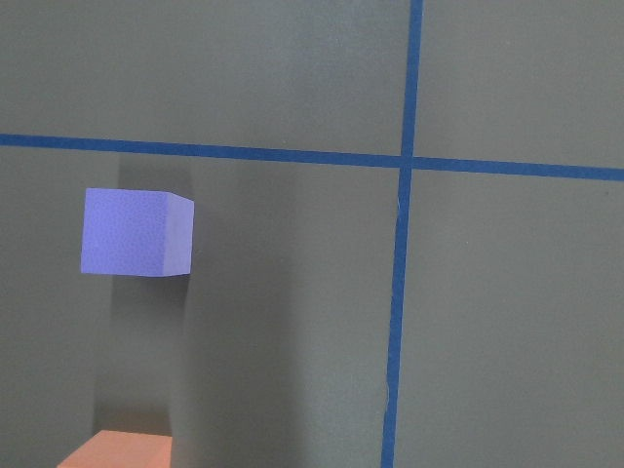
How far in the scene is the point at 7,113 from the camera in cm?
38.7

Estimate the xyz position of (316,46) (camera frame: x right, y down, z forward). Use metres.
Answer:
(0.004, -0.157, 0.380)

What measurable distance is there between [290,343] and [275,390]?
0.04 metres

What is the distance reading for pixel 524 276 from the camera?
368mm

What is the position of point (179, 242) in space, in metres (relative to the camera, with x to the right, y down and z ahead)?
(-0.102, 0.008, 0.347)

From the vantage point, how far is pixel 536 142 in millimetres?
371

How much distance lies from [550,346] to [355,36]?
0.993 feet

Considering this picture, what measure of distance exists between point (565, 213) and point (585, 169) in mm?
39

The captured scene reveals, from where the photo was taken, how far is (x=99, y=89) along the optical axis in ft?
1.26

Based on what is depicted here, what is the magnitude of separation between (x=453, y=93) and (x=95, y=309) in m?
0.35

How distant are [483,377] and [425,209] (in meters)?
0.14

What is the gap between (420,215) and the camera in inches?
14.66

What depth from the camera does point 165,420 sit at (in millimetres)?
373

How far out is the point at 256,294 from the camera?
1.228 ft

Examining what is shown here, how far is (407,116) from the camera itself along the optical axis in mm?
375

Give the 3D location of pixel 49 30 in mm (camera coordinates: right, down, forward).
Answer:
(-228, -175, 388)

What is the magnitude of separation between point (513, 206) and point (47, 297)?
398 millimetres

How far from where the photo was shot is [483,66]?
37.4cm
